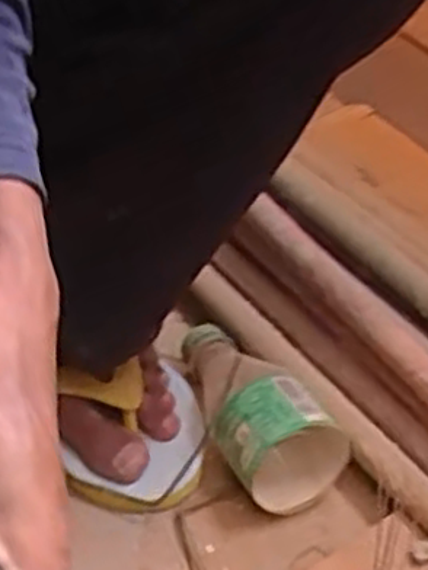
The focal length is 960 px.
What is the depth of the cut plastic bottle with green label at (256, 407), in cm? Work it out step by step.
Endpoints: (184, 337), (322, 494)
True size ≈ 12.2 cm
Size in the image = sqrt((322 - 184)^2 + (494 - 337)^2) = 209 px
Depth = focal length * true size / size in the image = 960 * 12.2 / 209 = 56.0 cm
